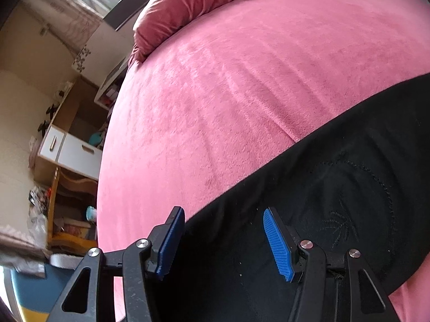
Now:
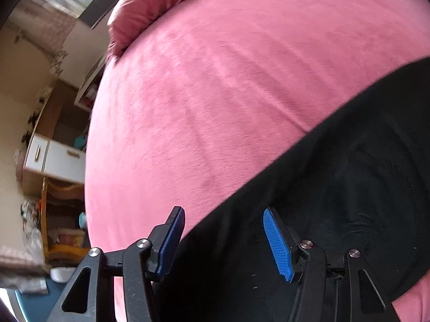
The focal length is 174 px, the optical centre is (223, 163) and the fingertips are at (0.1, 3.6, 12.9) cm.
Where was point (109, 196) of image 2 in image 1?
[122, 189]
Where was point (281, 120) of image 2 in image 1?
[276, 133]
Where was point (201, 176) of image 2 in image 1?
[205, 176]
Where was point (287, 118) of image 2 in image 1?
[281, 130]
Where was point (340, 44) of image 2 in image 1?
[339, 65]
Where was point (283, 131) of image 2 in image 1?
[276, 141]
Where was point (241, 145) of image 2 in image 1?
[241, 151]
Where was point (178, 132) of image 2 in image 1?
[190, 137]
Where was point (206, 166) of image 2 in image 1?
[211, 167]
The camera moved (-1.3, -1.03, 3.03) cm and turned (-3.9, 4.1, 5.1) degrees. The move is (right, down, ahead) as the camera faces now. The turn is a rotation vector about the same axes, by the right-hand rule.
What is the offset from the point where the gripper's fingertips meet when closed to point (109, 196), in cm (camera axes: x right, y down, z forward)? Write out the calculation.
Match in image 1: (122, 189)
Lens distortion: too large to triangulate
Depth: about 27.0 cm
Right of the camera: about -21.3 cm
Down from the camera: about 6.2 cm
From the fingertips = (right, down, depth) - fingertips = (-21.3, 6.2, 27.0) - (0.1, 3.6, 12.9) = (-21.4, 2.6, 14.1) cm
Between the fingers? no
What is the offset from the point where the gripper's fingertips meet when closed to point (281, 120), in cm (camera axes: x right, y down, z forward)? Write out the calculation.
Match in image 1: (276, 133)
Lens distortion: small
With the camera's turn undone = (276, 133) rotated by (3.9, -4.1, -5.1) degrees = (260, 117)
Parallax in x = 260 - 281 = -21 px
Pixels from centre = 260 - 223 = 37 px
Depth = (focal length * move right - pixels from centre * move ahead) / parallax = (174 * (-1.3) - 37 * 3.03) / (-21) = (-226.2 - 112.11) / (-21) = -338.31 / (-21) = 16.1 cm
Right of the camera: about 5.7 cm
Down from the camera: about -4.2 cm
From the fingertips = (right, down, depth) - fingertips = (5.7, -4.2, 16.1) - (0.1, 3.6, 12.9) = (5.6, -7.8, 3.2) cm
Between the fingers? no
